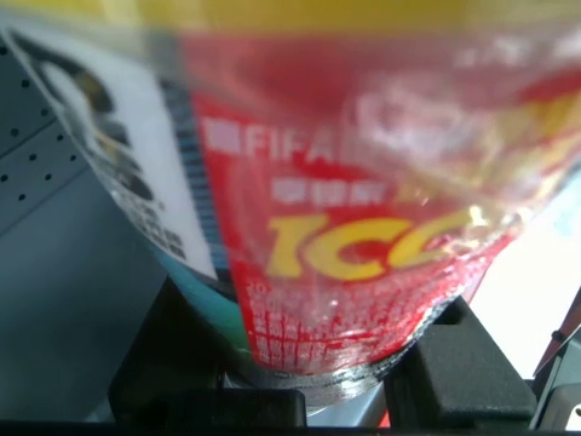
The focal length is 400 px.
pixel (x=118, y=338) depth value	25.4 cm.
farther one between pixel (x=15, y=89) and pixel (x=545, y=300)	Pixel (x=545, y=300).
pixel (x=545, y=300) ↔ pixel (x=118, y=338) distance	43.5 cm.
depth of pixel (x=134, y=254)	28.4 cm.
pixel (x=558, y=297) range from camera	45.1 cm.
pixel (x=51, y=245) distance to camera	28.2 cm.
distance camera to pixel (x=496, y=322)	42.4 cm.
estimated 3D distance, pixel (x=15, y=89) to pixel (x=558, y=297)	54.4 cm.
